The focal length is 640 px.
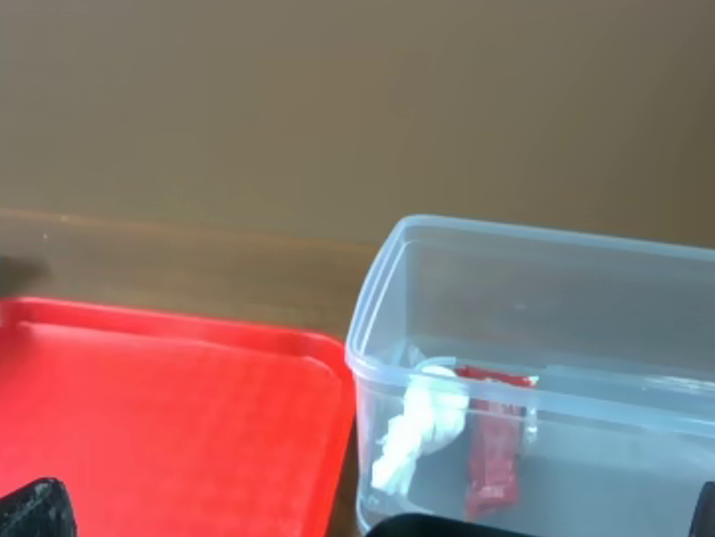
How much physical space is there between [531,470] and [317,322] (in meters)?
0.249

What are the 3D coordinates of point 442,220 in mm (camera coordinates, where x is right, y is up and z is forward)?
(56, 31, 416)

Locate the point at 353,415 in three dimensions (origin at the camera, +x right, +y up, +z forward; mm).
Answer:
(-2, -89, 391)

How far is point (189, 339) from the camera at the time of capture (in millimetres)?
464

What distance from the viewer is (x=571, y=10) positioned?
1.702 feet

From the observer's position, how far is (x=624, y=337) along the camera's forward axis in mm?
424

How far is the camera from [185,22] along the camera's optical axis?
57.4 cm

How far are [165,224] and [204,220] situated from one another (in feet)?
0.131

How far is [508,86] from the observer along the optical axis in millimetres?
552

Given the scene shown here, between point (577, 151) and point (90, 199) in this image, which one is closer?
point (577, 151)

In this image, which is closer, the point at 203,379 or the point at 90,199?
the point at 203,379

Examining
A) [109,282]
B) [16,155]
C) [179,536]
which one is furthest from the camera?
[16,155]

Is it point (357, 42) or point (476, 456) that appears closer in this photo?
point (476, 456)

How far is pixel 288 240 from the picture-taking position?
63.3 cm

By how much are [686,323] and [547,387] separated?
0.323 feet

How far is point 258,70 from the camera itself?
581 mm

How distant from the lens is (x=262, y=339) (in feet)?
1.498

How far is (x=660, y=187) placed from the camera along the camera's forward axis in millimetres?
566

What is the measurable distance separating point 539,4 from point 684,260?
254 millimetres

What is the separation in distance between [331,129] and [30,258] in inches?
11.47

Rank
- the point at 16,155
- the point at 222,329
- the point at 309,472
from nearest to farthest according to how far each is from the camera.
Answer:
the point at 309,472 < the point at 222,329 < the point at 16,155

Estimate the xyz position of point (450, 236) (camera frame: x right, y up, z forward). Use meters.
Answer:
(0.061, 0.020, 0.416)

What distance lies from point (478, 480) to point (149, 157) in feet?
1.560
